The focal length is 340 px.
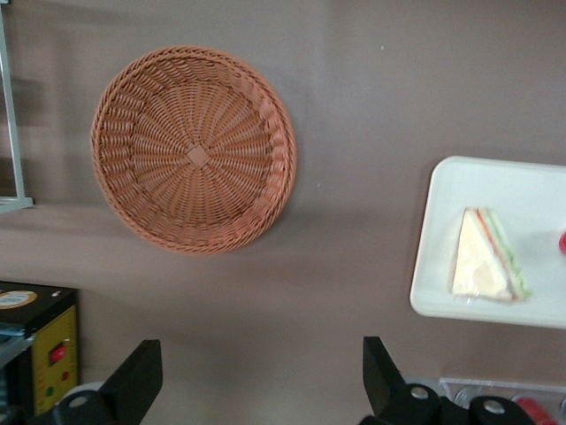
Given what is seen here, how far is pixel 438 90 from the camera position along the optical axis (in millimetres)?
513

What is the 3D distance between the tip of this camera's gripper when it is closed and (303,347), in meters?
0.479

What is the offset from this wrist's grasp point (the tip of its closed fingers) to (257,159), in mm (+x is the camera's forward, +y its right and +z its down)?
(363, -31, -141)

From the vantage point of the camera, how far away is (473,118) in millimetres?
520

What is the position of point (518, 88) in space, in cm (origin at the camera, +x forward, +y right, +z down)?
(50.9, 34.8, -19.2)

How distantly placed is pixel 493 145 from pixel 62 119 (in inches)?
26.49

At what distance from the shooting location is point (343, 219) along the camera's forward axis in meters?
0.556

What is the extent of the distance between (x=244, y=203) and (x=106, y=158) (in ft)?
0.700

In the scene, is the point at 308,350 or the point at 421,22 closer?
the point at 421,22

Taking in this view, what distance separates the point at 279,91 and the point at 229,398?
546mm

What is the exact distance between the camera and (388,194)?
54.7 centimetres

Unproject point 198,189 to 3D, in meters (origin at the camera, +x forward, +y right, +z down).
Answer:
(0.539, -0.137, -0.045)

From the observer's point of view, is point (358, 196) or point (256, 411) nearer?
point (358, 196)

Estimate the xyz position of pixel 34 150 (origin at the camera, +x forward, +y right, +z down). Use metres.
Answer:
(0.546, -0.403, -0.108)

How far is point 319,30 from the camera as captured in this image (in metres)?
0.499

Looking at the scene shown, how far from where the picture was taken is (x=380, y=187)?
545 mm

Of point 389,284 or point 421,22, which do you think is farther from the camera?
point 389,284

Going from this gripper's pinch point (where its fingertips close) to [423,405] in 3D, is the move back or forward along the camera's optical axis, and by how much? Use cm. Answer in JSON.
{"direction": "back", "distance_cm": 6.9}

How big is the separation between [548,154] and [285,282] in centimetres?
46.1

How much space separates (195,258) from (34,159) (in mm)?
302

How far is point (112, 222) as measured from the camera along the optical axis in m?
0.567

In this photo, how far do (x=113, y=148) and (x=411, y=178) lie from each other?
18.07 inches

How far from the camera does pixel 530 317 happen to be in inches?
22.93

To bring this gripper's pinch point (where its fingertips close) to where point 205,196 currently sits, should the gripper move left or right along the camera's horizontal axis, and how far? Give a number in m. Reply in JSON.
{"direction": "left", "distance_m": 0.114}

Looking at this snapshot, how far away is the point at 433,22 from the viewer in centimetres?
49.4
